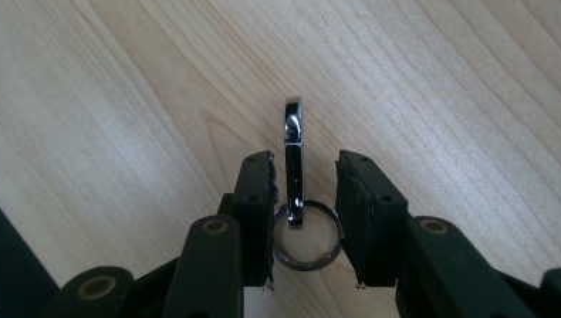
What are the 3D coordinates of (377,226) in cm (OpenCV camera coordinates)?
(2.3, 1.6, 7.3)

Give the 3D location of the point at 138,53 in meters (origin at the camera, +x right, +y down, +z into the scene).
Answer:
(-0.060, -0.045, 0.130)

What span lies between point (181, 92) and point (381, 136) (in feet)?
0.274

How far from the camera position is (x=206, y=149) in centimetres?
12.8

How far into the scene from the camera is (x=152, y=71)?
0.129 metres

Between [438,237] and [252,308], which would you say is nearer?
[438,237]

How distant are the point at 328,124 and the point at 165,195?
7.4 cm

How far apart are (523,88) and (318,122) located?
78mm

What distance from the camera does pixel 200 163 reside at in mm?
128

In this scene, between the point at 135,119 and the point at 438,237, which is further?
the point at 135,119

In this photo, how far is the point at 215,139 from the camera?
5.02 inches

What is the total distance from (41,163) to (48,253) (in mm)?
40

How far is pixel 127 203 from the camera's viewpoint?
0.132 metres

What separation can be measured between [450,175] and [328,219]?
0.050 m

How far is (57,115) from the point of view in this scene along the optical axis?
0.134 metres

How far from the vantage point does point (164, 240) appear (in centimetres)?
13.1

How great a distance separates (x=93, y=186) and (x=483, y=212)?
0.528ft

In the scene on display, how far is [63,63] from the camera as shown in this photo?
13.3 centimetres

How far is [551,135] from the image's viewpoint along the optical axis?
4.56 inches

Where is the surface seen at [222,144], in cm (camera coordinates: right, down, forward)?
(-2.4, -0.6, 12.7)
